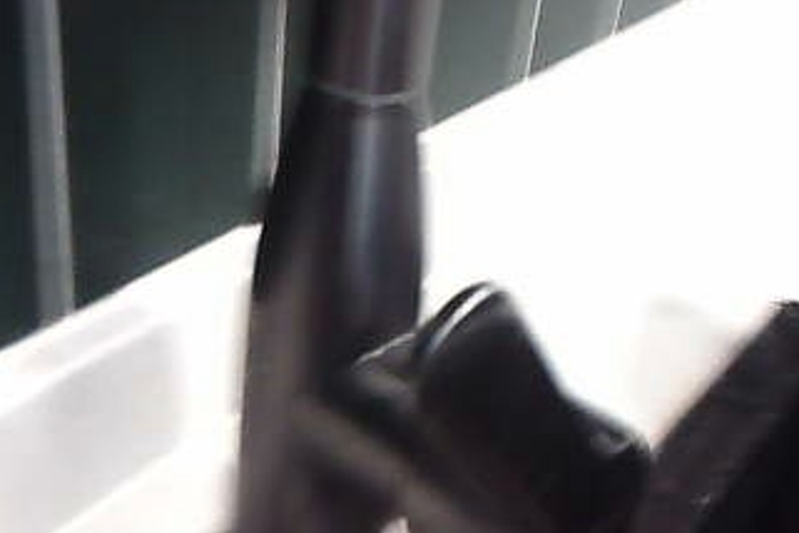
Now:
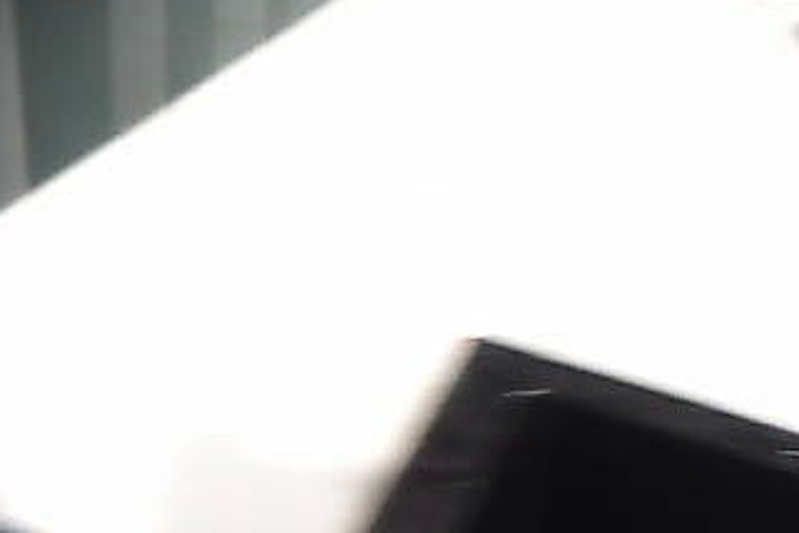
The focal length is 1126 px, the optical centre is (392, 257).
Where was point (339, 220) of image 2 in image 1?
[669, 186]
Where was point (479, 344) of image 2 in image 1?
[787, 307]
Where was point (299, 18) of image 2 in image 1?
[659, 1]
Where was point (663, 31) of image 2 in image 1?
out of view
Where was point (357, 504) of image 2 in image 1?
[659, 415]
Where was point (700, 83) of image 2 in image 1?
out of view
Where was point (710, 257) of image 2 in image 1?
out of view
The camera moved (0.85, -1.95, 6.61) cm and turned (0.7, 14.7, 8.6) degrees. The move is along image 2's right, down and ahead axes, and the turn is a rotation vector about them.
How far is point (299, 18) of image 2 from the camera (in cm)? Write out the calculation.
Same point in image 1: (659, 1)
Lens distortion: small
Corrected for the turn = (659, 1) rotated by (-0.7, -14.7, -8.6) degrees = (327, 6)
Disparity in x = 327 - 299 = 28 px
Pixels from centre = 327 - 392 = -65 px
Depth = (focal length * move right - pixels from centre * move ahead) / disparity = (1126 * 0.85 - (-65) * 6.61) / 28 = (957.1 - (-429.65)) / 28 = 1386.75 / 28 = 49.5 cm
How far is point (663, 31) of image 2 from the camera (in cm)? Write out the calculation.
Same point in image 1: out of view, so can't triangulate
Depth: about 75.7 cm
